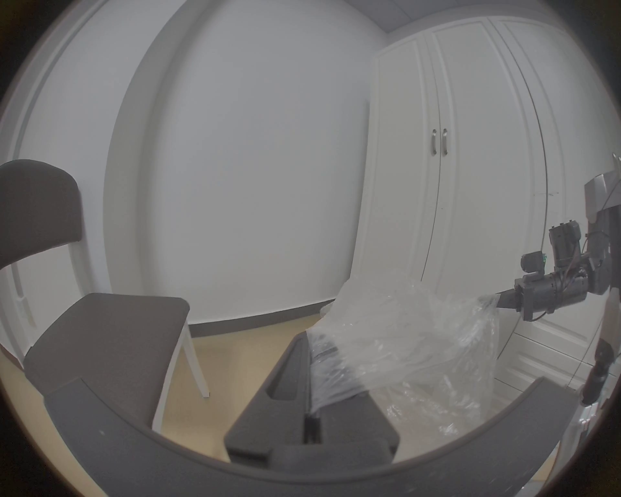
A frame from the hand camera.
Question: I'd like the distance from the camera to the spot at pixel <177, 150>. Use centimeters. Just the number.
Answer: 52.7

Question: farther from camera: the spot at pixel <369, 253> than the spot at pixel <212, 243>? Reply YES or NO.
Answer: YES.

Question: Looking at this photo, what's the depth of the spot at pixel <198, 265>? Use centimeters. Just the number.
Answer: 69.2

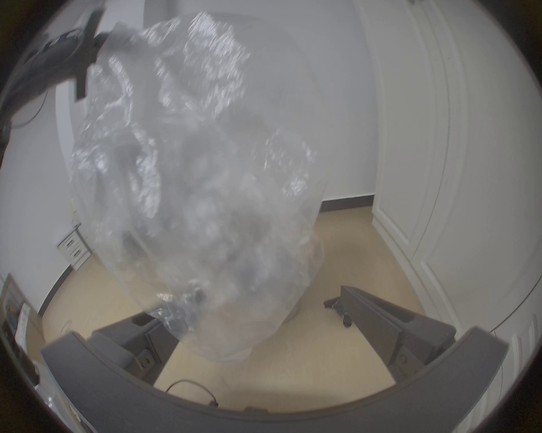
Question: I'd like the distance from the camera to the spot at pixel <396, 152>. Use centimeters. Just the number.
Answer: 45.0

Question: farther from camera: the spot at pixel <359, 155> than the spot at pixel <366, 255>? Reply YES or NO.
Answer: YES.

Question: Looking at this photo, what's the depth of the spot at pixel <380, 209>? Use centimeters. Just the number.
Answer: 67.1

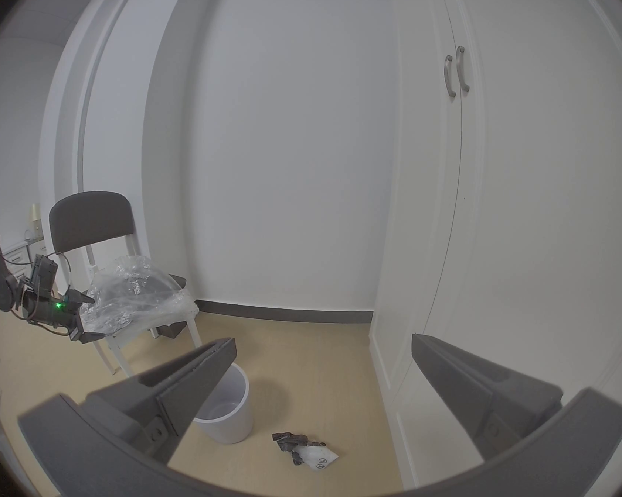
Question: I'd like the distance from the camera to the spot at pixel <326, 262>. Use centimeters. Just the number.
Answer: 100.4

Question: farther from camera: the spot at pixel <339, 106> than the spot at pixel <355, 414>? Reply YES or NO.
Answer: YES.

Question: Looking at this photo, what's the depth of the spot at pixel <359, 263>? Use centimeters. Just the number.
Answer: 99.7

